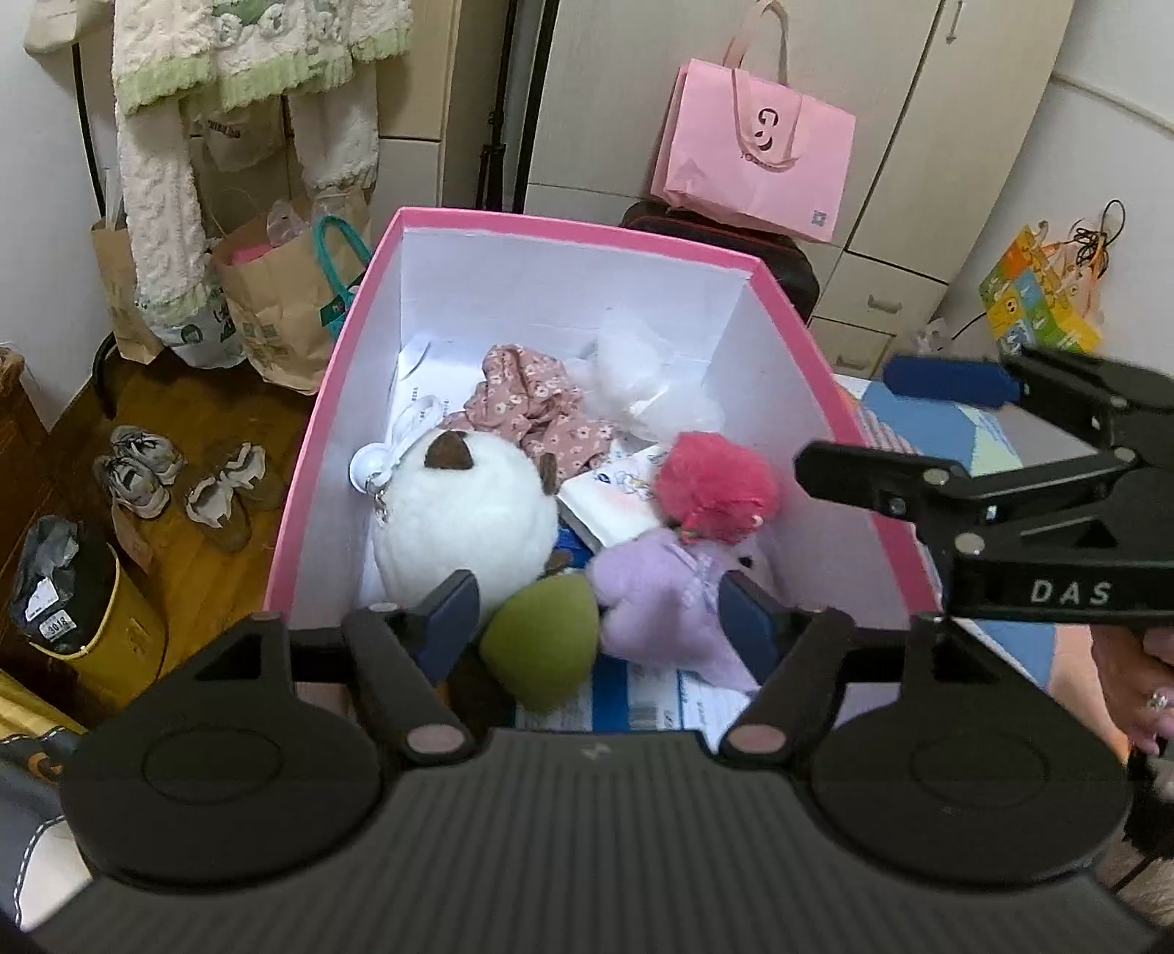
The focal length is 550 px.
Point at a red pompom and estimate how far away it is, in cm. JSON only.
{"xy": [719, 488], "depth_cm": 22.9}
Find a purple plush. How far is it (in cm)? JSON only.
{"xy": [654, 584], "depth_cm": 20.3}
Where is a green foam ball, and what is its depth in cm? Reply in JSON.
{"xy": [540, 643], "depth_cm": 18.3}
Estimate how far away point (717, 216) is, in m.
0.85
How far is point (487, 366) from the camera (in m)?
0.27
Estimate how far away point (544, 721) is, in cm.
19.1
